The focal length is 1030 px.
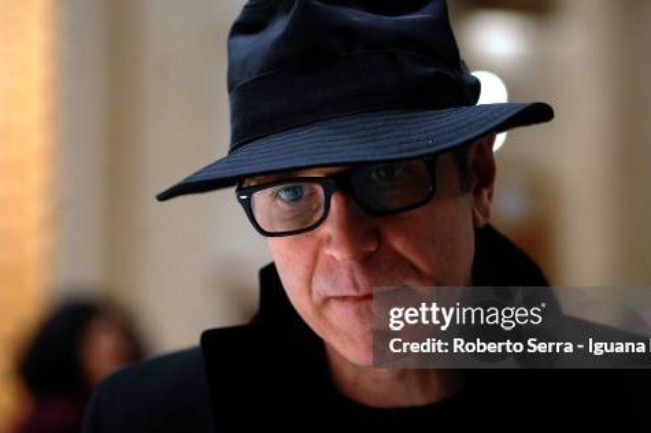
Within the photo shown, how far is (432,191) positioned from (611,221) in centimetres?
226

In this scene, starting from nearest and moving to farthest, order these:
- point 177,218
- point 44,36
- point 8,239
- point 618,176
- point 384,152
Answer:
point 384,152, point 177,218, point 618,176, point 44,36, point 8,239

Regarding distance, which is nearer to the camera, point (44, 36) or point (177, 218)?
point (177, 218)

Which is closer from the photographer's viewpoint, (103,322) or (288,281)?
(288,281)

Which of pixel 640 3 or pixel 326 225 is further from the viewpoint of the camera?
pixel 640 3

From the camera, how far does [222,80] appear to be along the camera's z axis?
1647 millimetres

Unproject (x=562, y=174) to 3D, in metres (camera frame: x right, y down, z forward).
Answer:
(0.68, -0.12, 2.99)

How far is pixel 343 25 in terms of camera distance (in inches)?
47.4

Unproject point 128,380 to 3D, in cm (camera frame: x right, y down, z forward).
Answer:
(-28, 23, 145)

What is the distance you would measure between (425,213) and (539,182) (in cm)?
155

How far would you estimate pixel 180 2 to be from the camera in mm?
2116

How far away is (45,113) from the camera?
12.0 feet

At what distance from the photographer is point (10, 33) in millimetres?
4965

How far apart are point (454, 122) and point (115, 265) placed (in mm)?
1706

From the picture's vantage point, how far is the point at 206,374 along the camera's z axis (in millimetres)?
1384

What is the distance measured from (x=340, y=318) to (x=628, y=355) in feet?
1.07

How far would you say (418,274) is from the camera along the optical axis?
3.90 feet

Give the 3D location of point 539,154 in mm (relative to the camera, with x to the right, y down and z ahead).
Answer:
(422, -123, 2044)

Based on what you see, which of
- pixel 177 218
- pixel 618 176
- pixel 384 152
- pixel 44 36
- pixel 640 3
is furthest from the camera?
pixel 44 36

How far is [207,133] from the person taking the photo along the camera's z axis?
5.38ft

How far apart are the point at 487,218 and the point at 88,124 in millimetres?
1548

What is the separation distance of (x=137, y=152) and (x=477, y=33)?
733 mm

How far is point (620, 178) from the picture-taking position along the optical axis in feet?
11.3
